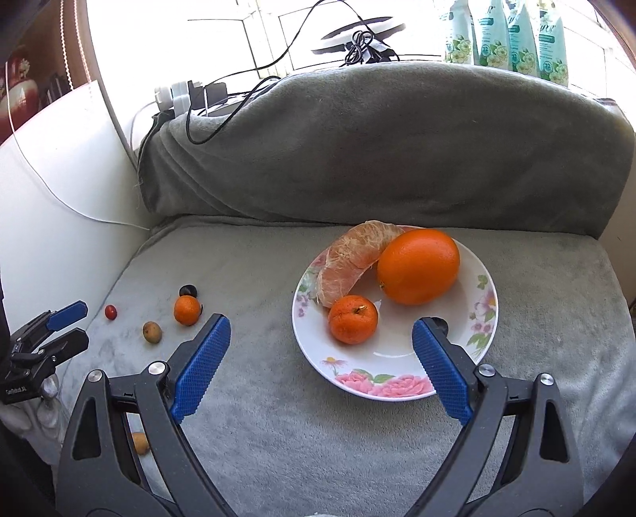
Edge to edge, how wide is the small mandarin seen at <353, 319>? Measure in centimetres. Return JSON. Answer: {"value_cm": 4.1}
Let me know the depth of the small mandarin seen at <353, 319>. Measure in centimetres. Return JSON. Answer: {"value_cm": 18.3}
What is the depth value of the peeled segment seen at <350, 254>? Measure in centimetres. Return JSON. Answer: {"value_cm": 21.9}
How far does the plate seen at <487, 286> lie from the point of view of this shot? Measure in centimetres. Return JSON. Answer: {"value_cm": 17.6}
